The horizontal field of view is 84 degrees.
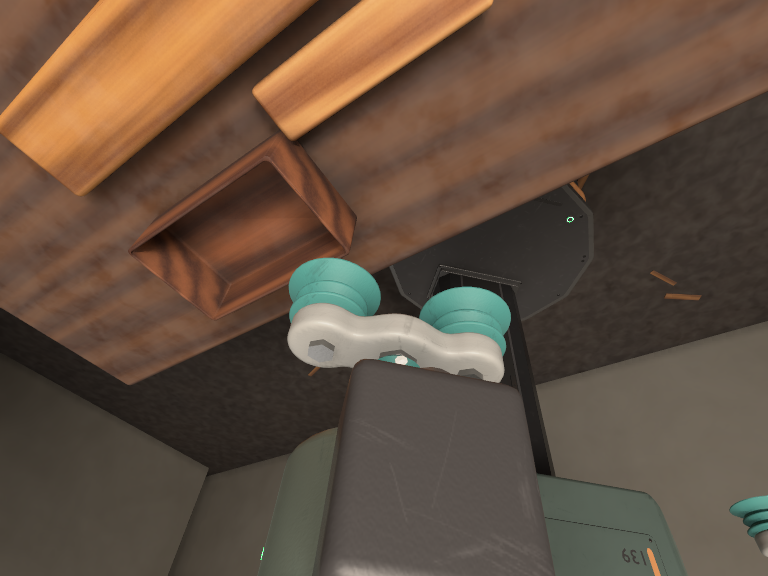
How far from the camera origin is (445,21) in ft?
1.143

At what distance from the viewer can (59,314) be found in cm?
66.8

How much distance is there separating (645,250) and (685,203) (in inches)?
7.39

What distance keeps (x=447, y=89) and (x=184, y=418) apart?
2510 mm

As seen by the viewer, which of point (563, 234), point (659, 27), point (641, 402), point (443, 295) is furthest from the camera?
point (641, 402)

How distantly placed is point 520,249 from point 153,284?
35.16 inches

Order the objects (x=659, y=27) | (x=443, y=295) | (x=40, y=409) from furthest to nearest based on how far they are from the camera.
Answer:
(x=40, y=409) → (x=659, y=27) → (x=443, y=295)

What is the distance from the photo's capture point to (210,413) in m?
2.356

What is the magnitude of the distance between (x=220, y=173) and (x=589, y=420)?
1.741 m

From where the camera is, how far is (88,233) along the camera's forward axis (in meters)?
0.554

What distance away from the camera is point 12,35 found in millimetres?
401

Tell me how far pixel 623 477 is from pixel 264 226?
160.4cm

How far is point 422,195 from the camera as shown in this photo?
481 mm

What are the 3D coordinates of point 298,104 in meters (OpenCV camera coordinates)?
(-0.080, -0.172, 0.402)

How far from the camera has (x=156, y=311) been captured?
64.6 centimetres

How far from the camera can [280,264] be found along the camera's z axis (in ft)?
1.766

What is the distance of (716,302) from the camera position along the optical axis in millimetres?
1559

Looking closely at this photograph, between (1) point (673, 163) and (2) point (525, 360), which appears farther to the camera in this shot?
(1) point (673, 163)

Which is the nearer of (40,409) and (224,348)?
(224,348)

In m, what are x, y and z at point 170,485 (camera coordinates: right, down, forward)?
(-1.285, 1.188, 2.575)

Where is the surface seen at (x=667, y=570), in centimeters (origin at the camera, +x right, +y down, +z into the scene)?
(35.8, 35.6, 54.0)

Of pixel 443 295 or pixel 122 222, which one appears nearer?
pixel 443 295

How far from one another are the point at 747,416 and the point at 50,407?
3047mm
